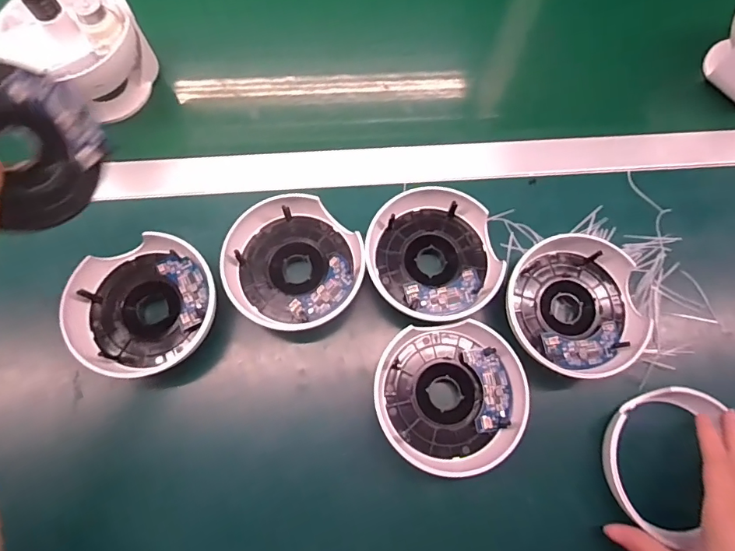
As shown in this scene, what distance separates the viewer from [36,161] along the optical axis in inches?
11.60

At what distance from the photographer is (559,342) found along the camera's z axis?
1.239 ft

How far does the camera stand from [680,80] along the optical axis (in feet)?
1.927

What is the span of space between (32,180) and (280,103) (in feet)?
0.814

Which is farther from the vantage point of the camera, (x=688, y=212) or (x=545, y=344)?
(x=688, y=212)

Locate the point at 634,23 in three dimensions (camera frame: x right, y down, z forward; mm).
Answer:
(377, -355, 635)

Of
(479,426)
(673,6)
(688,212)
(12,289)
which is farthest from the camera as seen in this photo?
(673,6)

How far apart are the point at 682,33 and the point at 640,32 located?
0.062m

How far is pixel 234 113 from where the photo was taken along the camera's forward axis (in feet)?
1.552

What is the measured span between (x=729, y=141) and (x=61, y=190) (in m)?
0.643

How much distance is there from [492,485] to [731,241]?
0.330 m

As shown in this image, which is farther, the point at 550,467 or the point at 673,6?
the point at 673,6

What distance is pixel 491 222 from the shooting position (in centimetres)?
43.5

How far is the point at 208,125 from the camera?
47.0cm

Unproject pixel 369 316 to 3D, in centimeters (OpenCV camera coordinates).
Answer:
(0.2, 3.7, 40.5)

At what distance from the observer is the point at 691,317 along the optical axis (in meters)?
0.416

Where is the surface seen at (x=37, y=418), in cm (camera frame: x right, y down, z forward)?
(-27.4, 11.9, 37.5)

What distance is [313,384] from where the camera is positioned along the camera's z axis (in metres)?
0.381

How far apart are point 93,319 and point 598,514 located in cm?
43.8

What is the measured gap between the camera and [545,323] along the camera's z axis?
390 mm

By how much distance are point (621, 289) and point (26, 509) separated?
1.720 ft

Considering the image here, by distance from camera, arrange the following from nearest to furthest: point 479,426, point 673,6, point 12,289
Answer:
point 479,426 < point 12,289 < point 673,6

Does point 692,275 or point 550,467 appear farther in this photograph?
point 692,275
